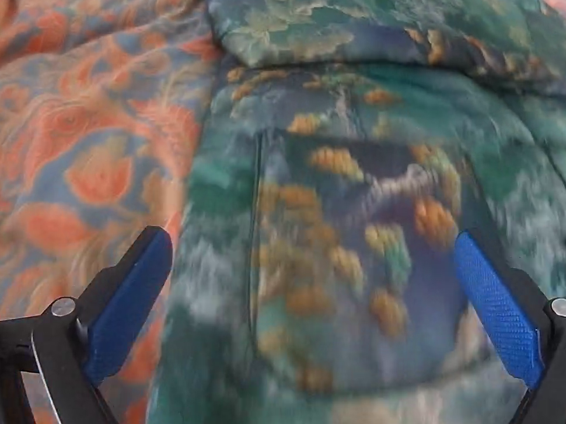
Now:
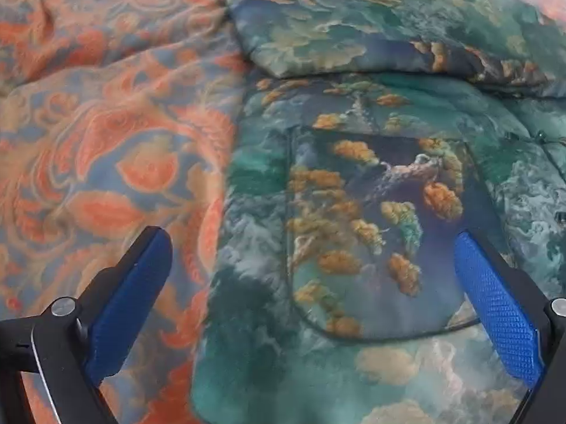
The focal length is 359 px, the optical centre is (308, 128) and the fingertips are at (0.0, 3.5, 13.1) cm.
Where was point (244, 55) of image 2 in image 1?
[215, 40]
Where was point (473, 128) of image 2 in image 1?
[473, 131]
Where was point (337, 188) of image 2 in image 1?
[313, 208]
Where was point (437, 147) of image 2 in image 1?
[432, 156]
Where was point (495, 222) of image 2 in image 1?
[495, 241]
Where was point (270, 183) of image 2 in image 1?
[234, 201]
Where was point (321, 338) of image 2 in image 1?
[289, 391]
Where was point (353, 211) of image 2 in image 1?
[330, 237]
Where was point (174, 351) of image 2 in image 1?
[130, 389]
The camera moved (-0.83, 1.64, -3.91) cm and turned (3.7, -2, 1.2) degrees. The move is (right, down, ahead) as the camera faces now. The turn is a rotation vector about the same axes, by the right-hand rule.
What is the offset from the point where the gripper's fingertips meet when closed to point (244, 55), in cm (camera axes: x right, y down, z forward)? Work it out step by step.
In image 1: (215, 40)
Lens distortion: too large to triangulate
Estimated depth ≈ 35.3 cm
Right of the camera ≈ -6.4 cm
Down from the camera ≈ -7.4 cm
Offset = (right, down, depth) − fingertips = (-6.4, -7.4, 35.3) − (0.0, 3.5, 13.1) = (-6.4, -10.9, 22.2) cm
Between the fingers? no
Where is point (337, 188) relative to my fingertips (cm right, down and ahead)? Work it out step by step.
In image 1: (313, 208)
Lens distortion: small
Without the rotation = (313, 208) rotated by (-3.7, 2, -1.2) degrees = (328, 233)
Parallax in y = 233 − 188 = 45 px
Pixels from centre = 233 − 128 = 105 px
Depth = (focal length × move down − pixels from centre × move ahead) ÷ parallax = (359 × 1.64 − 105 × (-3.91)) ÷ 45 = (588.76 − (-410.55)) ÷ 45 = 999.31 ÷ 45 = 22.2 cm
Right of the camera = (x − centre x) × depth ÷ focal length = (337 − 308) × 22.2 ÷ 359 = 1.8 cm
Down from the camera = (y − centre y) × depth ÷ focal length = (188 − 128) × 22.2 ÷ 359 = 3.7 cm
Offset = (right, down, depth) − fingertips = (1.8, 3.7, 22.2) − (0.0, 3.5, 13.1) = (1.8, 0.2, 9.1) cm
Between the fingers? no
